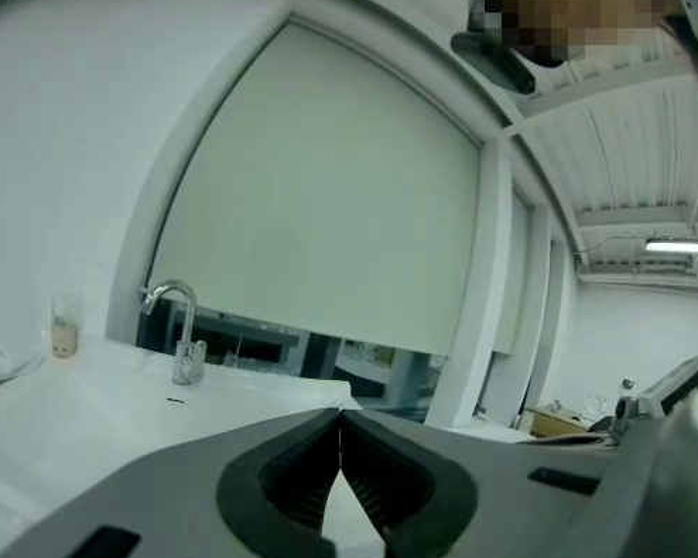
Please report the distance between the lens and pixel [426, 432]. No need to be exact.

65 millimetres.

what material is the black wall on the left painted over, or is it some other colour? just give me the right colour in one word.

white

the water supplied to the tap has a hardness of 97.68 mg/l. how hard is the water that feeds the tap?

the tap's water has a hardness of 97.68 mg/l.

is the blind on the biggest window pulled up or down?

mostly pulled down

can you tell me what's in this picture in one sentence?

a gripper's dark jaws are in front of a white sink with a shiny curved tap, next to big windows with pale blinds in a white room.

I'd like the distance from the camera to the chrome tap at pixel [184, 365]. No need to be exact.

390 millimetres.

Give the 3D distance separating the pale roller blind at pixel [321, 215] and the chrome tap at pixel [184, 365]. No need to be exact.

693 millimetres.

